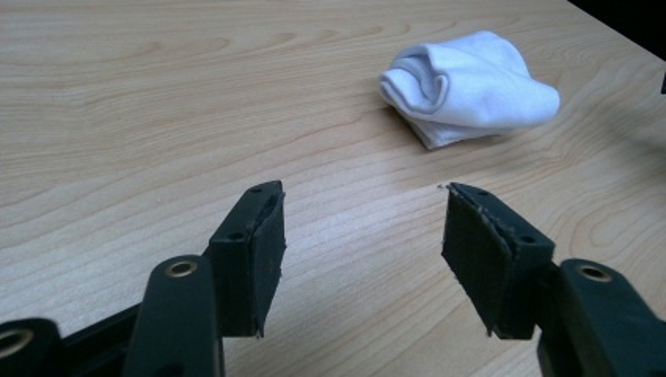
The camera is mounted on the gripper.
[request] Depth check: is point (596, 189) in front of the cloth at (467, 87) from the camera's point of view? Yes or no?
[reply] no
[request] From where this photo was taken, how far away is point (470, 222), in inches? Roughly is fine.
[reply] 3 in
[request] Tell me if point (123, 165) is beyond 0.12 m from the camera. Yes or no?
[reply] yes
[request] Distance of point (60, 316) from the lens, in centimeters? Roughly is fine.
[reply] 11 cm
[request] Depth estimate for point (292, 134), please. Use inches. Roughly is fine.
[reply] 7 in
